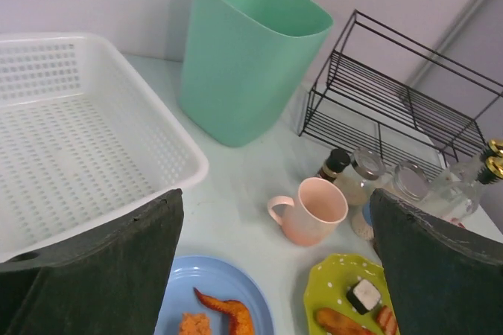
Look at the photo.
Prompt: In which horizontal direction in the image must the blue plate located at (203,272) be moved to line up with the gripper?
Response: right

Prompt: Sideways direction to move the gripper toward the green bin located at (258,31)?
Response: left

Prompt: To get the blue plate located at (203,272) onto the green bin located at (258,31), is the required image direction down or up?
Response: up

